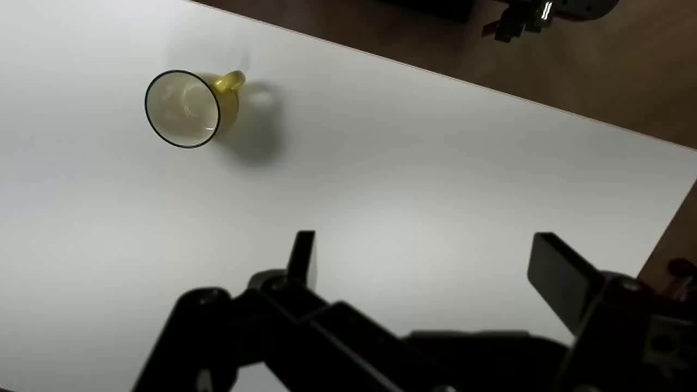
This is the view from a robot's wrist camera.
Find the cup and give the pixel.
(184, 109)
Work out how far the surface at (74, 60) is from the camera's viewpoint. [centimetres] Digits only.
58.5
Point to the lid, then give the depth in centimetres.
lid not found
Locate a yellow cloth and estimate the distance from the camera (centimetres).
no yellow cloth in view
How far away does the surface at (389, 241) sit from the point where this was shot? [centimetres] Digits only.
64.4
